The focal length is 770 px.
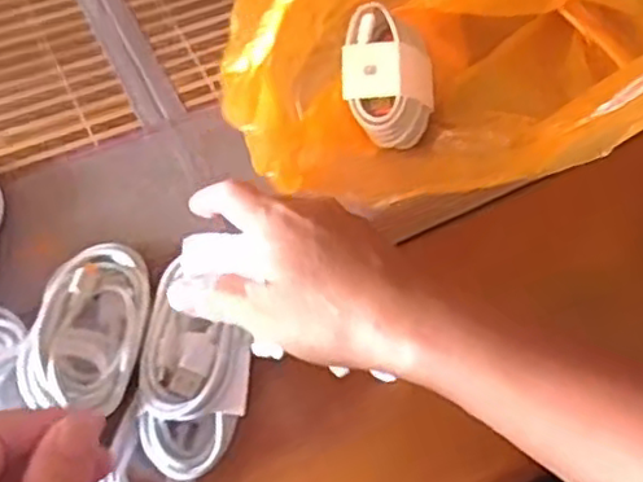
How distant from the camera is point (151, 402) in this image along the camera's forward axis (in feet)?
1.244

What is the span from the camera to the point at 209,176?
49.5cm

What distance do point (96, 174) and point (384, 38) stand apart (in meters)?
0.198

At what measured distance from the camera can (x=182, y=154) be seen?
505 millimetres

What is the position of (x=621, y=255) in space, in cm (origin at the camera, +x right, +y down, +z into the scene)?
(19.9, 1.0, 48.3)

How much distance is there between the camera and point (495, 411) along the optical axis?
0.310 meters

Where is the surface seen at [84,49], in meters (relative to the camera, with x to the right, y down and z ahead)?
(-0.152, -0.128, 0.555)

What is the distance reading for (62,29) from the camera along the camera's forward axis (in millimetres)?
566

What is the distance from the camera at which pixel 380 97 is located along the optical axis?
0.480 m

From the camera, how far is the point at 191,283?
38.3cm

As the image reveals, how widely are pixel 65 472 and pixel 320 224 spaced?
0.473 ft

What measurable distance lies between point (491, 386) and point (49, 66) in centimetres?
38.5

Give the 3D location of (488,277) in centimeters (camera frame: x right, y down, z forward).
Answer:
(11.6, 2.6, 51.9)

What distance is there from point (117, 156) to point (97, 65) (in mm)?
78

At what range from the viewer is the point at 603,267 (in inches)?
19.24

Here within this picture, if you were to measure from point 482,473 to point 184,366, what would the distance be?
0.168 meters

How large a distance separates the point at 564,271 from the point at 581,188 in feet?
0.188

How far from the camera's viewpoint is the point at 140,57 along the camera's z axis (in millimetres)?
547
